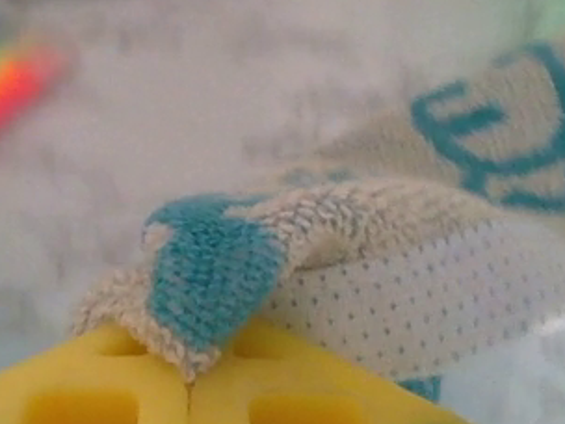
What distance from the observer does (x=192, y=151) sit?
1.625 feet

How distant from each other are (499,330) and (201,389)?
0.040 m

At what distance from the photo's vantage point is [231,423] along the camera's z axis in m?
0.069

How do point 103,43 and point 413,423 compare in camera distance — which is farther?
point 103,43

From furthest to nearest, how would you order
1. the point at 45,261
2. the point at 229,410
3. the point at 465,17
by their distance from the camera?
the point at 465,17 → the point at 45,261 → the point at 229,410

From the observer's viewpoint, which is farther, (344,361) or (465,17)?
(465,17)

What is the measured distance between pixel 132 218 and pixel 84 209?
33 mm

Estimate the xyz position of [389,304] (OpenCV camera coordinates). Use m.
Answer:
(0.012, 0.011, 0.092)

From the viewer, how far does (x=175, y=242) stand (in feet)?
0.261

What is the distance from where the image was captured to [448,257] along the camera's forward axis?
0.313 ft

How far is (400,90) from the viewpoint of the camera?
53.3 centimetres

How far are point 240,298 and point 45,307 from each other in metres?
0.392

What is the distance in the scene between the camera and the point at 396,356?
0.299 feet

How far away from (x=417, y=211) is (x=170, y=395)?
0.041 metres

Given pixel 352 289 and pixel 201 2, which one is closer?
pixel 352 289

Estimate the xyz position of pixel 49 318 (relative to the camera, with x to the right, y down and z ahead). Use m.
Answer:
(-0.142, 0.065, 0.438)

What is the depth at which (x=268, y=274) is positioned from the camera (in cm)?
8.1

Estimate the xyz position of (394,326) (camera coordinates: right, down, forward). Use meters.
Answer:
(0.013, 0.013, 0.092)

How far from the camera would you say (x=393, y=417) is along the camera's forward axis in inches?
2.83

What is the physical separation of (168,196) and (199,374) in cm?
41.0

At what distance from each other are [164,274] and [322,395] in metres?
0.020

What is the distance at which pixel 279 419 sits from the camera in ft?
0.250

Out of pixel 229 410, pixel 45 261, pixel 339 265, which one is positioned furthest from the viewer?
pixel 45 261
